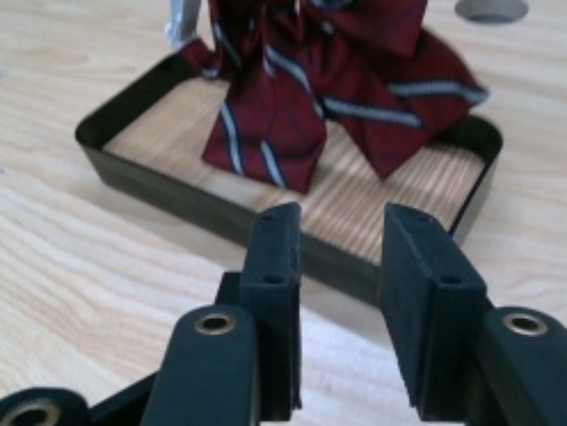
<question>What distance separates the surface at [275, 335] from the surface at [280, 369]?</question>
<answer>0.6 cm</answer>
<question>What distance separates the surface at [186, 156] from the surface at [396, 5]?
A) 29.0 cm B) 129.5 cm C) 61.3 cm D) 13.7 cm</question>
<answer>D) 13.7 cm</answer>
<question>What distance separates the surface at [83, 335] from the surface at [307, 404]?
A) 10.1 cm B) 5.8 cm</question>
<answer>A) 10.1 cm</answer>
<question>What depth would a depth sensor at the camera report for the surface at [357, 65]?
A) 46.2 cm B) 20.6 cm C) 30.9 cm</question>
<answer>B) 20.6 cm</answer>
<question>Work out how far the surface at [280, 369] is from the camera's viewpoint.
A) 15.7 cm B) 7.7 cm</question>
<answer>B) 7.7 cm</answer>
<question>The surface at [83, 335] is further than the surface at [396, 5] by how much?
A) 5.8 cm B) 3.7 cm</question>
<answer>B) 3.7 cm</answer>
<question>Can you tell how far the surface at [307, 404] is from the camera?
A) 8.6 cm B) 17.8 cm</question>
<answer>B) 17.8 cm</answer>
